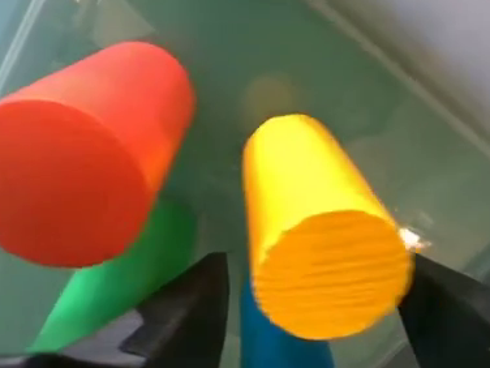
If the yellow block at (x=329, y=255) and the red cylinder at (x=65, y=150) were packed in a box in reverse order from how the photo shows them, which side would the yellow block at (x=329, y=255) be on, left or right?
=> Left
From the camera's view, which side of the yellow block at (x=329, y=255) should I push, right or left, to slide it toward the red cylinder at (x=65, y=150)?
=> Right
